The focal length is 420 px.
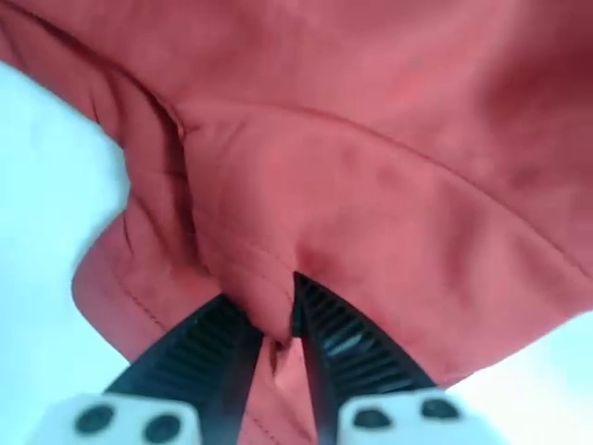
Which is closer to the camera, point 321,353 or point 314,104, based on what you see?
point 321,353

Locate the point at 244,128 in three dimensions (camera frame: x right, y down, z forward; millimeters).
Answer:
(-18, -27, 120)

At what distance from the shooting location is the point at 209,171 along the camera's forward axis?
120 mm

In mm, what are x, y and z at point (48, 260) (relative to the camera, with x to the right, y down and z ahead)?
(-80, 12, 130)

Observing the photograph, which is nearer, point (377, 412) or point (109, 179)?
point (377, 412)

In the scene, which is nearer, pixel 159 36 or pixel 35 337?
pixel 159 36

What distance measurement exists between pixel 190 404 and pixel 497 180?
112 millimetres

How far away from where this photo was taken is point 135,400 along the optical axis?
0.248ft

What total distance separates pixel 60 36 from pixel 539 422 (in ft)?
0.672

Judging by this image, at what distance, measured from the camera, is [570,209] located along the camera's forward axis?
136 mm

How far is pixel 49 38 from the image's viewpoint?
0.370ft

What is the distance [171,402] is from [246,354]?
25mm

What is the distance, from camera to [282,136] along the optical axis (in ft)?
0.403

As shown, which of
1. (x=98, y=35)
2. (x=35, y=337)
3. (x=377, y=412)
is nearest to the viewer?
(x=377, y=412)

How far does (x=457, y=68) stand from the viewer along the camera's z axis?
12.8 centimetres

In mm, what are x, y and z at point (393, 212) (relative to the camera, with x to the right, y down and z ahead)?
(28, -3, 134)

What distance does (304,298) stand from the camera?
0.114m

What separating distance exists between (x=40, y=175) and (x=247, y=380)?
8.6cm

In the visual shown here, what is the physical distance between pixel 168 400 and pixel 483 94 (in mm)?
122

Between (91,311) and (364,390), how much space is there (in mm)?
89

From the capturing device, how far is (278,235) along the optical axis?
12.7 centimetres

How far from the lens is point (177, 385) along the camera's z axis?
0.085 m

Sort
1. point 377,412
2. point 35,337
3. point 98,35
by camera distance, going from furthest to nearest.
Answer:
1. point 35,337
2. point 98,35
3. point 377,412
